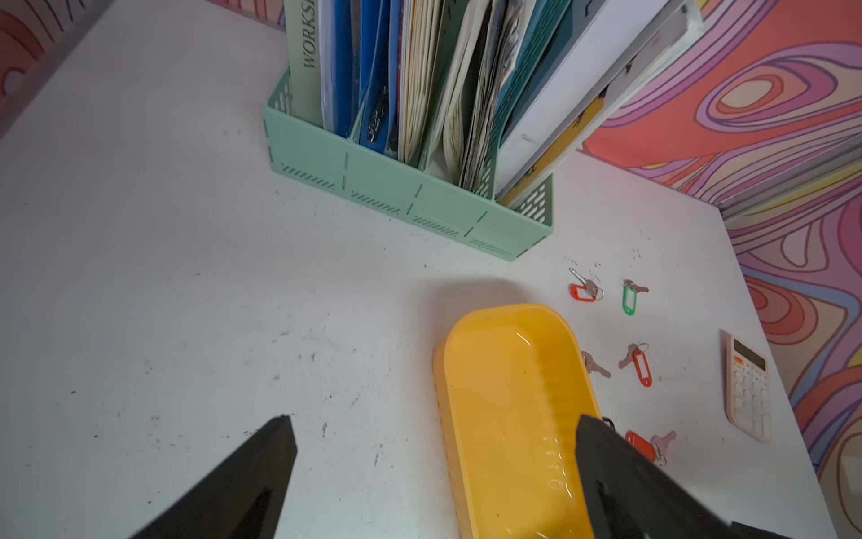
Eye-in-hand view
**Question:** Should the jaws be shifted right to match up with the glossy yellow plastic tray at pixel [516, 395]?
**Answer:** Yes

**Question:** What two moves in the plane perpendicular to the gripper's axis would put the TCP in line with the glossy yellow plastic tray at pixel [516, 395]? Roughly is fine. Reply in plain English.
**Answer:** Shift 10 centimetres right and 20 centimetres down.

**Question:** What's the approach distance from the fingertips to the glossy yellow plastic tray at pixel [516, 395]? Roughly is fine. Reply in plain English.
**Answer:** Estimated 19 centimetres.

